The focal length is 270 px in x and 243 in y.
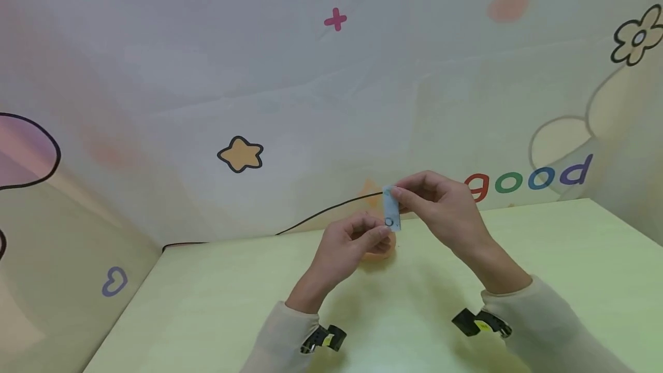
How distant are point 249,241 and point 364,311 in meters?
0.337

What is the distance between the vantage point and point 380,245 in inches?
15.13

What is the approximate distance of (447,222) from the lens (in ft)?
0.988

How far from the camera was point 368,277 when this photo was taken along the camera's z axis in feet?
1.650

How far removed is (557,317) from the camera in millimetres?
251

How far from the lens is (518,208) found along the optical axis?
1.984 feet

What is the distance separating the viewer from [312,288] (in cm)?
32.4

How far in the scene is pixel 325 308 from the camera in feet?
1.522

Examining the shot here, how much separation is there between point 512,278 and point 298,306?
0.777 feet

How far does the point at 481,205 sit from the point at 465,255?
0.368 meters

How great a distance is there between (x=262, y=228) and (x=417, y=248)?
1.184 feet

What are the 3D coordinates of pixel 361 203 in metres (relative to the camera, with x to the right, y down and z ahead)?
(0.076, 0.041, 0.598)

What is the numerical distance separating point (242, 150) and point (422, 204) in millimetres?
354

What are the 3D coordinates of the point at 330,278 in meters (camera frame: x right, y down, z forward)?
(0.003, 0.125, 0.328)

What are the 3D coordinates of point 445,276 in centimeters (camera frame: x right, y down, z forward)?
(20.7, 17.6, 46.8)

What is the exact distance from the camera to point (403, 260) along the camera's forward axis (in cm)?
52.5

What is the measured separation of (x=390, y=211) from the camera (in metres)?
0.364
